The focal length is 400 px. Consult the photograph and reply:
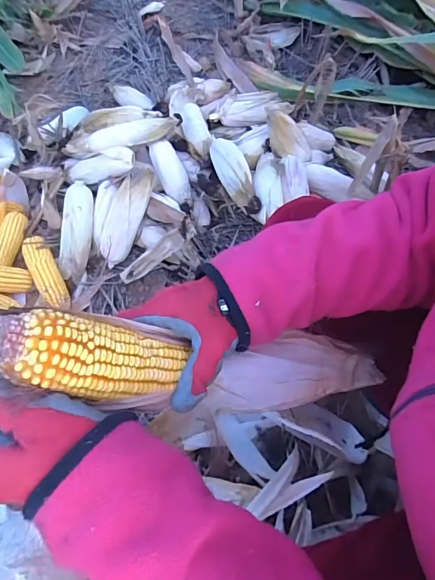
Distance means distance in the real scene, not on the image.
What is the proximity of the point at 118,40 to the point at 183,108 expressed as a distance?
0.750m

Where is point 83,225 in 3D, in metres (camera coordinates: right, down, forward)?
(-0.307, -0.154, 0.906)

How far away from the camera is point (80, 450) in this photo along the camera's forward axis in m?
0.237

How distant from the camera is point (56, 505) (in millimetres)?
232

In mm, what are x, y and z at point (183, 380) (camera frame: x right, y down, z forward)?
(-27, 67, 322)

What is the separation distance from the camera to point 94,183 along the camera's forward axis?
991mm

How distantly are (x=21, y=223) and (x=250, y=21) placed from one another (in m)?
1.079

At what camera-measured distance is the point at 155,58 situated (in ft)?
4.475

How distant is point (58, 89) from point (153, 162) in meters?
0.663

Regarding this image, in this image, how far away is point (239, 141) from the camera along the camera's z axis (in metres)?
0.965

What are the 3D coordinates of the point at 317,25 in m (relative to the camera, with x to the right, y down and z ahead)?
(0.333, -0.892, 1.257)

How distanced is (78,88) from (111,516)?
4.790 feet

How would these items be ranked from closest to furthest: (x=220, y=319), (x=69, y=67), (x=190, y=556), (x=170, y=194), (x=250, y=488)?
(x=190, y=556) → (x=220, y=319) → (x=250, y=488) → (x=170, y=194) → (x=69, y=67)

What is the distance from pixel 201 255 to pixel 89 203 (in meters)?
0.289

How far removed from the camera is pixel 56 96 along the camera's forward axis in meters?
1.318

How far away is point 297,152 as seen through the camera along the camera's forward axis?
0.981 metres

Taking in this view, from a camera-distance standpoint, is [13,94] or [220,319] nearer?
[220,319]

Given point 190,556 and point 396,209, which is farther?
point 396,209

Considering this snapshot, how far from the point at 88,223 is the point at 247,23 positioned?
101.6 centimetres

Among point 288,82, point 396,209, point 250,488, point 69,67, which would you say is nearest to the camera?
point 396,209

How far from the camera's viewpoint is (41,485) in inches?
9.24

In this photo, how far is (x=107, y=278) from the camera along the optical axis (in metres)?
0.920

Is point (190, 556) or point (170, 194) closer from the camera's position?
point (190, 556)
